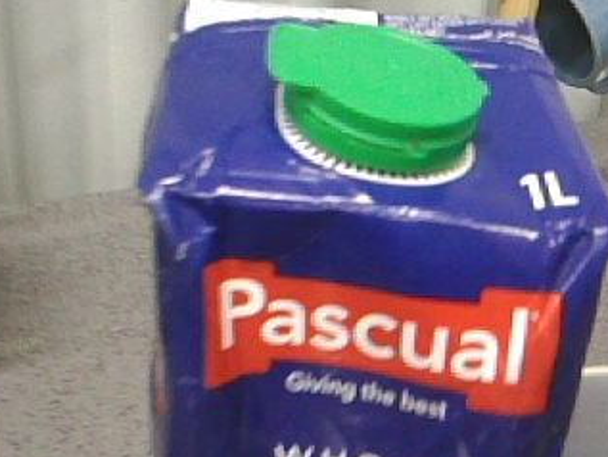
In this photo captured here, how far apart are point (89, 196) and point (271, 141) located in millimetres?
463

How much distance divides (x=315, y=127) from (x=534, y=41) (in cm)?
6.4

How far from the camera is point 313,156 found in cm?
13.7

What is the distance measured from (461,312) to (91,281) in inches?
14.91

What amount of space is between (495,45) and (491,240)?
5.4 cm

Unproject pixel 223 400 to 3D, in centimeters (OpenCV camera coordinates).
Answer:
(-1.3, 2.7, 14.7)

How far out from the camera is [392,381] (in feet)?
0.482

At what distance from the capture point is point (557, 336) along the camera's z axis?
0.141 m

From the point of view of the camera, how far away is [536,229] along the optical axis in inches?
5.31

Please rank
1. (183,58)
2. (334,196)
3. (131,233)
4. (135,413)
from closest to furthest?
1. (334,196)
2. (183,58)
3. (135,413)
4. (131,233)

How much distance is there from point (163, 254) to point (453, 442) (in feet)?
0.180

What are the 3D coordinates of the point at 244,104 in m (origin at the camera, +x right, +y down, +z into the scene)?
(-0.009, -0.019, 0.146)

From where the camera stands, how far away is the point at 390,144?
133 mm

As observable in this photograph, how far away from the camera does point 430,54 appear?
0.488ft

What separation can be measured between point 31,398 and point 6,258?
0.423 ft

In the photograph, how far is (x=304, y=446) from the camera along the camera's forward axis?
0.507 feet

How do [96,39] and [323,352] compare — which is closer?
[323,352]

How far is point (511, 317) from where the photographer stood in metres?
0.139

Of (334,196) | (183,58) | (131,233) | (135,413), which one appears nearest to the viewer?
(334,196)

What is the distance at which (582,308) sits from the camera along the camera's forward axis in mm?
140

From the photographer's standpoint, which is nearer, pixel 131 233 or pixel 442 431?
pixel 442 431

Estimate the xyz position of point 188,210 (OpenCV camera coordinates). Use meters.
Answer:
(-0.016, -0.003, 0.133)

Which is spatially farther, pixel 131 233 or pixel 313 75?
pixel 131 233
